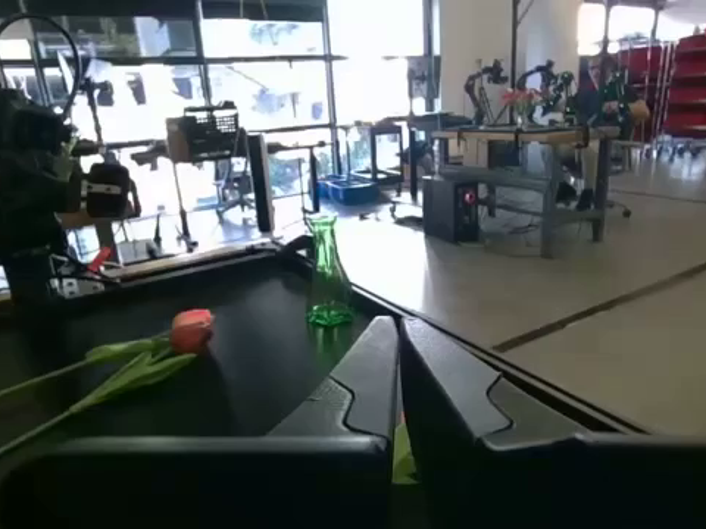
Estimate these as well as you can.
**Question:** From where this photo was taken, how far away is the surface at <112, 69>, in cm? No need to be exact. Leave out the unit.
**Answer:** 420

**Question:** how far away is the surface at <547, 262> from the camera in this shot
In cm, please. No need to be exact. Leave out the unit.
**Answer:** 310

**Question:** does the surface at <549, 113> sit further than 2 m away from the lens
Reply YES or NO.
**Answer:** YES

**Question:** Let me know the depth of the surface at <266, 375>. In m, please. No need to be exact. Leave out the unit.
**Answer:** 0.48

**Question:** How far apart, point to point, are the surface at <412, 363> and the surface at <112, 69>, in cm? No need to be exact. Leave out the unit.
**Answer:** 494

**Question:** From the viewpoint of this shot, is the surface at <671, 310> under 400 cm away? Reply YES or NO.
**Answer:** YES

